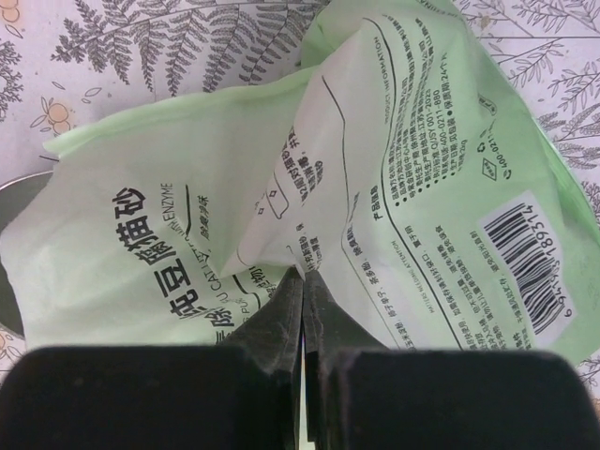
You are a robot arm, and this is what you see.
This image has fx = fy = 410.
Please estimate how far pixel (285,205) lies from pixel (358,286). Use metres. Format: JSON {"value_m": 0.047}
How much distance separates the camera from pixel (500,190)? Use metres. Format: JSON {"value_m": 0.180}
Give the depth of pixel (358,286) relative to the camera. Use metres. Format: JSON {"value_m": 0.168}
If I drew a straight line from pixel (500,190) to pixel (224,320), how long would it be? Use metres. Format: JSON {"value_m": 0.132}
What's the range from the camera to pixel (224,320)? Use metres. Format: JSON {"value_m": 0.152}
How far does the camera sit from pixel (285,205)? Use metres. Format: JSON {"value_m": 0.150}
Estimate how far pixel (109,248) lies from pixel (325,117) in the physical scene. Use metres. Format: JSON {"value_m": 0.094}
